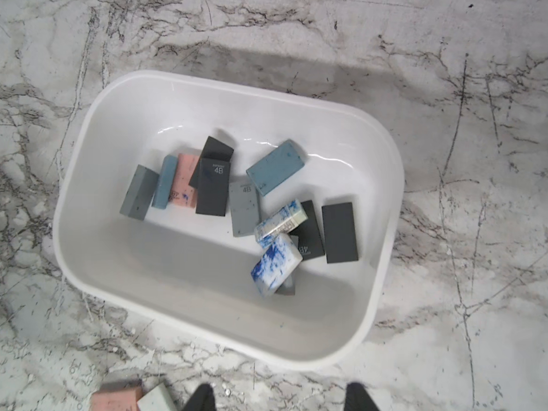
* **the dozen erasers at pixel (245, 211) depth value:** 27 cm
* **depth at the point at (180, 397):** 27 cm
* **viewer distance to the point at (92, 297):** 30 cm
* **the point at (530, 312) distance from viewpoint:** 22 cm
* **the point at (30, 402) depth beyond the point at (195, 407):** 22 cm
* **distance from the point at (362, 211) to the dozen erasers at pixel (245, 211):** 10 cm
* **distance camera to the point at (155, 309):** 22 cm
